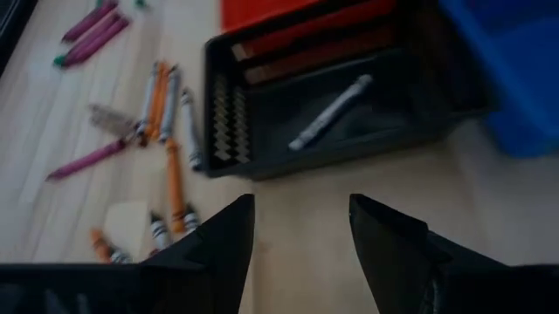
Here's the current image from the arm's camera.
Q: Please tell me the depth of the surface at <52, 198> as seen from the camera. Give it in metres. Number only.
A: 0.271
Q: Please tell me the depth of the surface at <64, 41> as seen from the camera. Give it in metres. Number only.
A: 0.388
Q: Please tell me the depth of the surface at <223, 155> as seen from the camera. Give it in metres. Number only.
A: 0.181
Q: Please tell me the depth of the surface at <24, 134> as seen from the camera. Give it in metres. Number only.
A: 0.328
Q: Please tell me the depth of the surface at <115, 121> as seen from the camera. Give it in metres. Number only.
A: 0.278
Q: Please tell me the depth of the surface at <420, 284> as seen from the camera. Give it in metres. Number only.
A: 0.063
